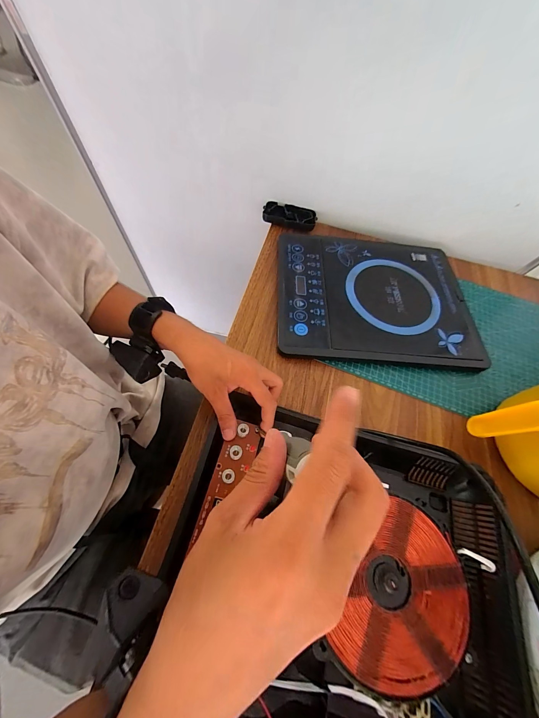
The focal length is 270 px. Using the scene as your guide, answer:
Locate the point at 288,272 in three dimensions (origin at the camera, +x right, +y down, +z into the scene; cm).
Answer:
(3.4, -16.2, 49.4)

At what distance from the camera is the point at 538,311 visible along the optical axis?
1.775 feet

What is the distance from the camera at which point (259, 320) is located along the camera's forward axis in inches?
18.07

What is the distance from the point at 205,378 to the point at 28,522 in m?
0.19

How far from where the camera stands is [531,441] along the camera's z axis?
13.71 inches

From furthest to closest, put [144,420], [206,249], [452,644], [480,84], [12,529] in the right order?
[206,249]
[144,420]
[480,84]
[452,644]
[12,529]

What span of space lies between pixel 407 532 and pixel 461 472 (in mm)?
114

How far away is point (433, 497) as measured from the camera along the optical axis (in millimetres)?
363

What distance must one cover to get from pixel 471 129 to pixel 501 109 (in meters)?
0.03

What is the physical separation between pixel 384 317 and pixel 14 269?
479 millimetres

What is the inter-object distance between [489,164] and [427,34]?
281 mm

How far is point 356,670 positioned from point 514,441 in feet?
1.02

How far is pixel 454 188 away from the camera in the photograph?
48.6cm

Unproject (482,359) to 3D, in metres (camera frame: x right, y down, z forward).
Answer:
(0.344, -0.003, 0.455)

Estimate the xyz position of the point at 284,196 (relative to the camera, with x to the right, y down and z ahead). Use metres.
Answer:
(0.031, -0.352, 0.572)

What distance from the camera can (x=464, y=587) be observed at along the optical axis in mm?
286

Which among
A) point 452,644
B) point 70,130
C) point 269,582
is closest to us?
point 269,582

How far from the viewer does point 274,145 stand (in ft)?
1.50

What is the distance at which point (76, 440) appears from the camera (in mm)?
274

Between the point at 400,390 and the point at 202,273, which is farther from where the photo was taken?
the point at 202,273

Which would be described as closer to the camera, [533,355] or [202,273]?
[533,355]

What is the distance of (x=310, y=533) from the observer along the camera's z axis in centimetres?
11.7

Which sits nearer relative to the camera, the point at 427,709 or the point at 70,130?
the point at 427,709
